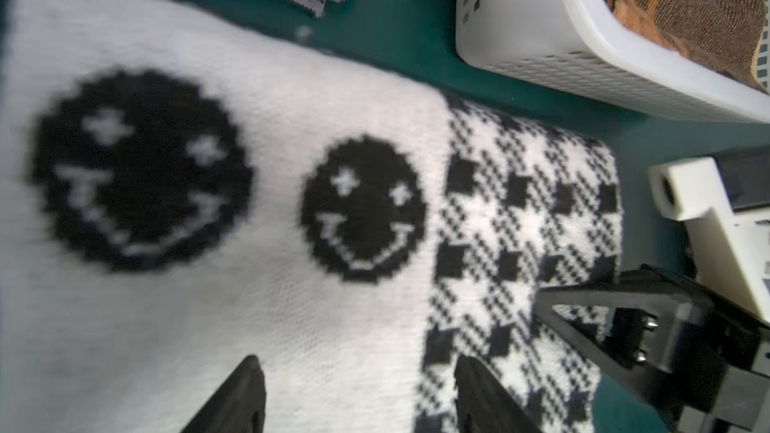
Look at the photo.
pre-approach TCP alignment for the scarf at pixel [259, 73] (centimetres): left 4.5, up 7.4
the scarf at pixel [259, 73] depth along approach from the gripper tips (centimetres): 8.3
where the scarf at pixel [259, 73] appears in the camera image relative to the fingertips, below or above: above
